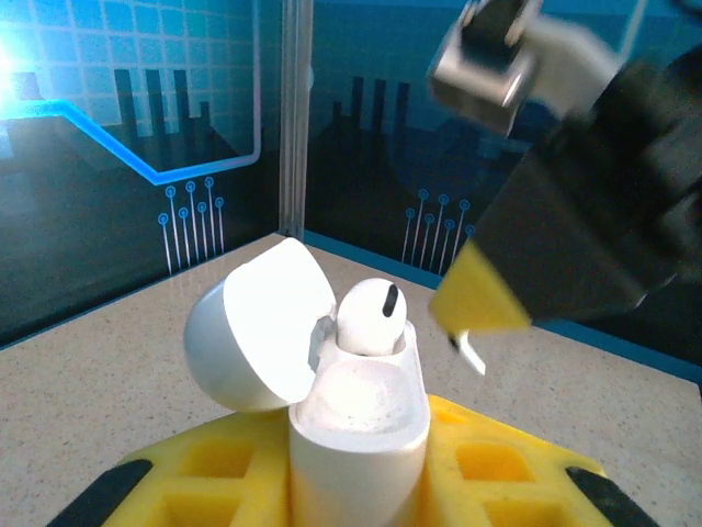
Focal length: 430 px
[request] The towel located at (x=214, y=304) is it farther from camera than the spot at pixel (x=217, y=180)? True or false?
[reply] no towel in this image
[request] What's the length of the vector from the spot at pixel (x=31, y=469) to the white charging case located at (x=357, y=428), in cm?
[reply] approx. 43.4 cm
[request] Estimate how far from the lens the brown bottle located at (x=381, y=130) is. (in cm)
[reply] no brown bottle in this image
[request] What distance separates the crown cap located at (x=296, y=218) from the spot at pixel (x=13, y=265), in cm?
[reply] can't see any crown cap
